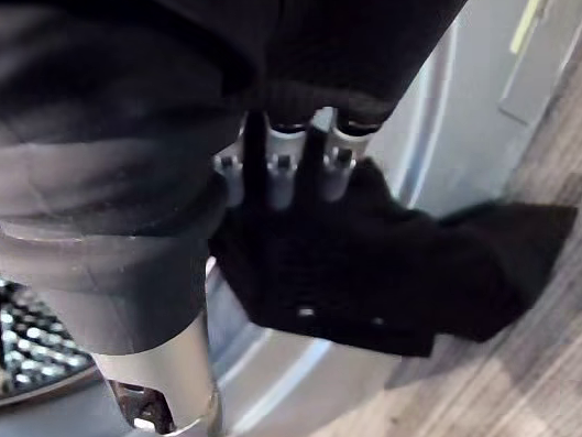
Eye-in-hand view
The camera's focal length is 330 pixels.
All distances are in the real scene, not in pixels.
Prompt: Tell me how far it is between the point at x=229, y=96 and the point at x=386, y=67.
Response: 0.044 m

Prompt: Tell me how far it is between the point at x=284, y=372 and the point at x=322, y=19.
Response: 0.272 m

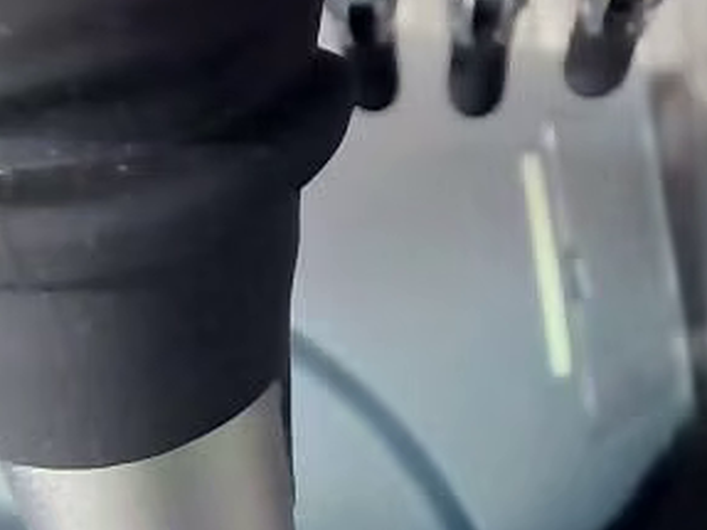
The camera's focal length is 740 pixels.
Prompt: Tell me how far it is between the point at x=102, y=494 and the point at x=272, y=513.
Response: 0.020 m

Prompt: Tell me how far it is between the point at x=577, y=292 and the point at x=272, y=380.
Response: 0.262 m

